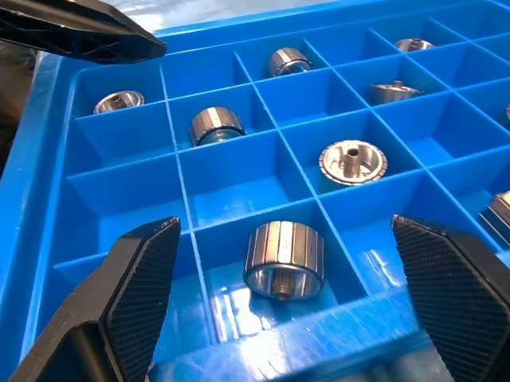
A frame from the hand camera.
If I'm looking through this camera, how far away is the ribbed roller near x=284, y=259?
4.9 inches
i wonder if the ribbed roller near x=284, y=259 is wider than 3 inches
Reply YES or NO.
NO
